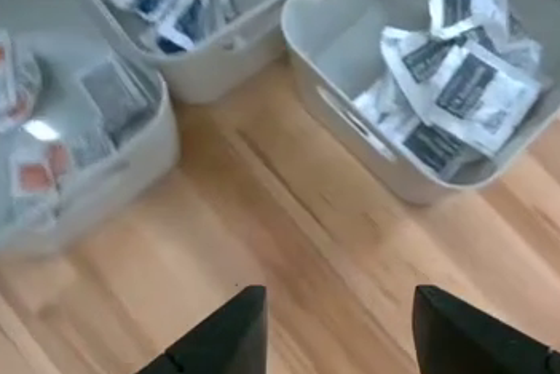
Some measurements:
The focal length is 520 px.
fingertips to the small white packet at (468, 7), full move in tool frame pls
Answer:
Right by 9.8 cm / up by 6.4 cm / forward by 26.2 cm
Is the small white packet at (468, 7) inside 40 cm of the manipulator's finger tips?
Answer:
Yes
